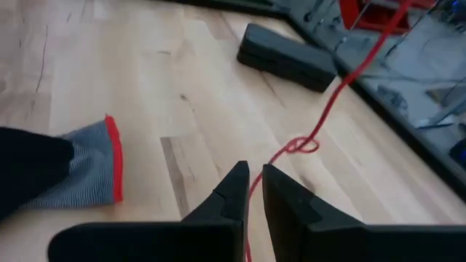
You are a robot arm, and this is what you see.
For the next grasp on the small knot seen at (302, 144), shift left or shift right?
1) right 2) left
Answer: 1
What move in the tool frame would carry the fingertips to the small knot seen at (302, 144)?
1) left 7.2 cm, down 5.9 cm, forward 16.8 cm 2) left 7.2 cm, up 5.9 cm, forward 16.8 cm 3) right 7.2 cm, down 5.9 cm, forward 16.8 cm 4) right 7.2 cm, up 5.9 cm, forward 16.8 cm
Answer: 3
